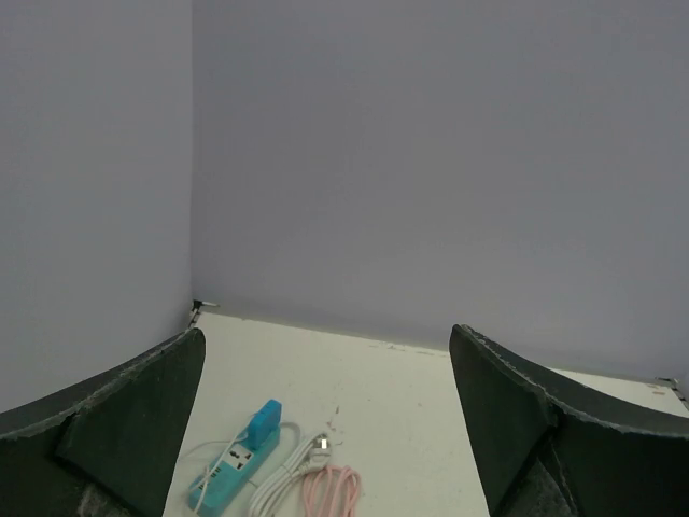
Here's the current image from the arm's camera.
| strip (x, y) | 226,476 |
| pixel of the plug | 262,421 |
| line length point 177,248 to point 576,353 | 91.1 cm. |
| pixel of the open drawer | Not visible. |
| depth reading for point 441,483 | 67.5 cm. |
